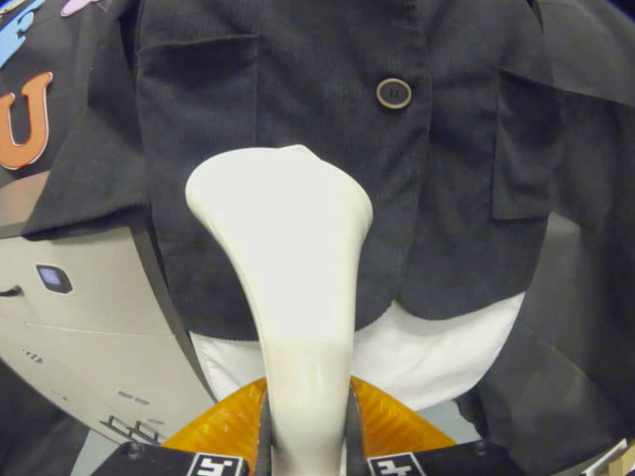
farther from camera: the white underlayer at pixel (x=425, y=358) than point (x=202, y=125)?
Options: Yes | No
Yes
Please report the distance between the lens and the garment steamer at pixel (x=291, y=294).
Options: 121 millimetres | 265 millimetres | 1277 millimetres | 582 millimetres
121 millimetres
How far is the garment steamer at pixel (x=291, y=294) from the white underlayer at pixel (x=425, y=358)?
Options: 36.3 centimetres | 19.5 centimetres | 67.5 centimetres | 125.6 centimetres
19.5 centimetres
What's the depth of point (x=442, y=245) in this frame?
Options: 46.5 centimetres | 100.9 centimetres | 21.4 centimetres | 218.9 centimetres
21.4 centimetres
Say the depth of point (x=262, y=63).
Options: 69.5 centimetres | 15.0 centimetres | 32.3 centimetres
15.0 centimetres
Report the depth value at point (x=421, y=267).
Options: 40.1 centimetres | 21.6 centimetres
21.6 centimetres
